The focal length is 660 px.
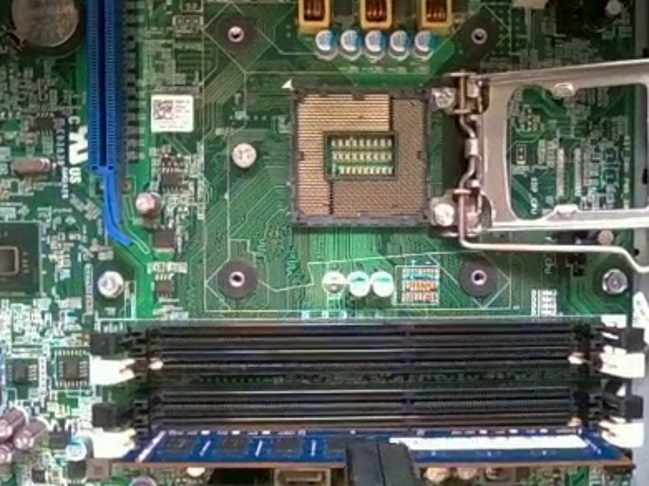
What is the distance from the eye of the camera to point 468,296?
0.675 ft

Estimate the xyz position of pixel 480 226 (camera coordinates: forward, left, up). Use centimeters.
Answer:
(20.0, -4.8, 0.5)

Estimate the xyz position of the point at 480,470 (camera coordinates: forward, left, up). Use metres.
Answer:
(0.197, -0.048, -0.069)

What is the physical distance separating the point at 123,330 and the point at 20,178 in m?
0.06

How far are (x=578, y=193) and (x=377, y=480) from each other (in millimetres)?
117

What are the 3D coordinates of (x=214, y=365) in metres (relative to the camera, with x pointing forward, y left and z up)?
(0.199, 0.033, -0.037)

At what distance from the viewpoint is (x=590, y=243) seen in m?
0.20

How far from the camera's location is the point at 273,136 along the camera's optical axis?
0.20m

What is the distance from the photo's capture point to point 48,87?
204 mm

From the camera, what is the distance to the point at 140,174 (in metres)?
0.20

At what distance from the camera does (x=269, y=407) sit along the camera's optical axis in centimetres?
20.0

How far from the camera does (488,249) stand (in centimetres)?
20.6

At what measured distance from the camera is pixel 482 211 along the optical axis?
0.662 ft

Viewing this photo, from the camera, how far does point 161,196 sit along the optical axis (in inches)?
8.04

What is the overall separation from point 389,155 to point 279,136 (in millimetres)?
34

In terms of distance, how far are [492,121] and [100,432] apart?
0.15 metres

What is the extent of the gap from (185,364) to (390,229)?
0.248ft

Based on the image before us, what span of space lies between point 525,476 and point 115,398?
5.10 inches
